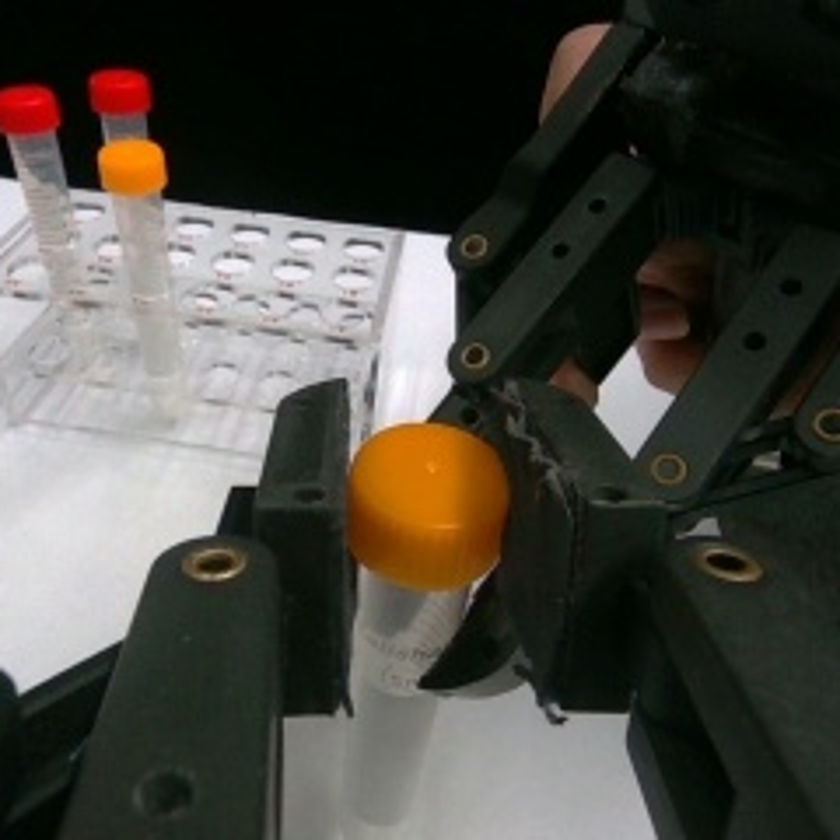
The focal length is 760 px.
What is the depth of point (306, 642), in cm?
7.7
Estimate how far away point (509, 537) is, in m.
0.090
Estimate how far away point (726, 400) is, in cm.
11.1
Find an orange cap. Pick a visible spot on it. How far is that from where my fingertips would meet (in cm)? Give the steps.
Where the fingertips would meet: pixel (423, 464), depth: about 11.2 cm
Orange cap: pixel (428, 481), depth: about 9.0 cm
Forward = object depth - fingertip depth = 9.0 - 11.2 = -2.2 cm
Right of the fingertips: about -0.1 cm
Down from the fingertips: about 0.1 cm
Distance = sqrt(forward^2 + right^2 + down^2) = sqrt((-2.2)^2 + (-0.1)^2 + 0.1^2) = 2.2 cm
